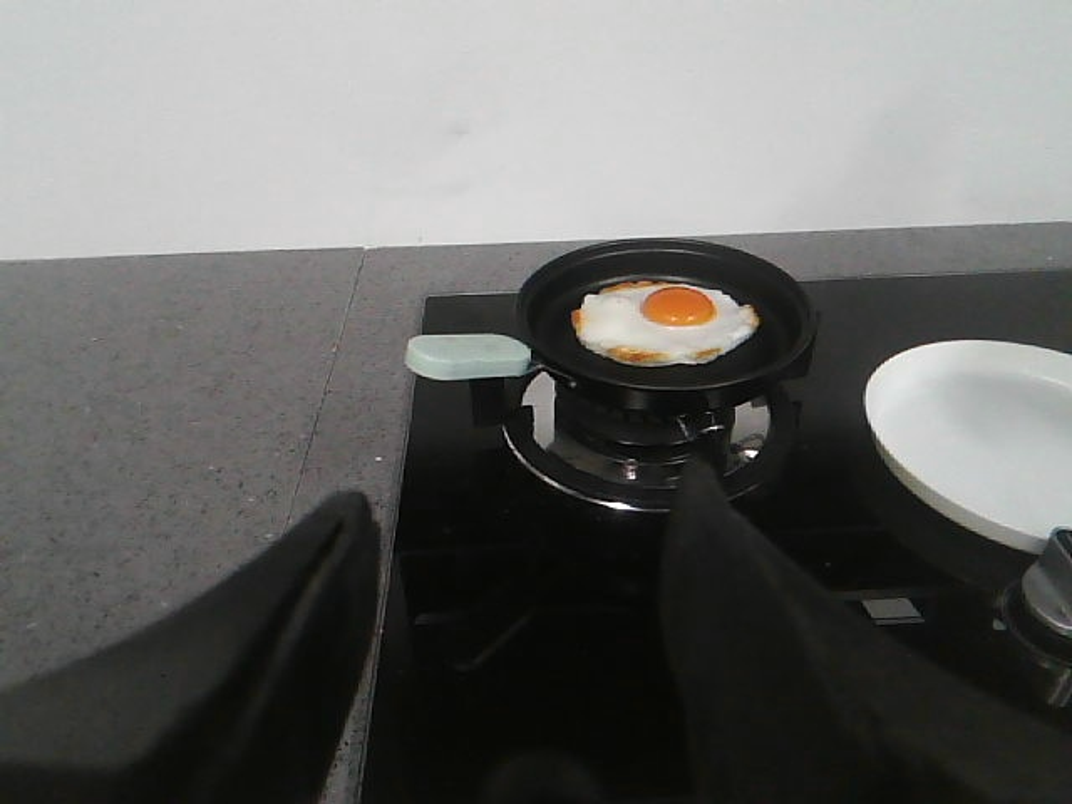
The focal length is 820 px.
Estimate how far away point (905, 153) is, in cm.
71.9
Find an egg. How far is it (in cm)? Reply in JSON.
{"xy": [633, 322], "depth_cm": 47.4}
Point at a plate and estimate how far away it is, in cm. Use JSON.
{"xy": [968, 417], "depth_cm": 50.7}
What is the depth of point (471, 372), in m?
0.384
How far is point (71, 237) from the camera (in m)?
0.725
